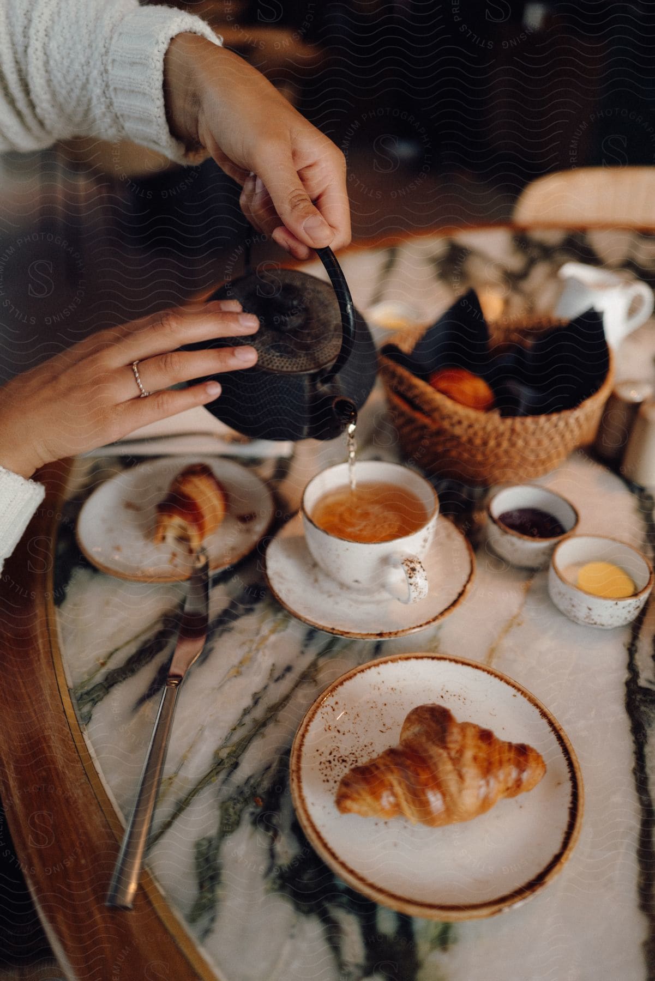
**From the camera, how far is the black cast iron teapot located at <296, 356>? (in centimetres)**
Close to 54.8 centimetres.

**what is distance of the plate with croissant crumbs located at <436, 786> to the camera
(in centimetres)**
About 44.7 centimetres from the camera.

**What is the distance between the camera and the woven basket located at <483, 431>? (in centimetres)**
It's roughly 64.0 centimetres from the lens.

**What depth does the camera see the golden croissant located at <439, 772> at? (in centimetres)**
I'd say 44.8 centimetres.

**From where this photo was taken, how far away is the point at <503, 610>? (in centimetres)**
About 60.8 centimetres from the camera.

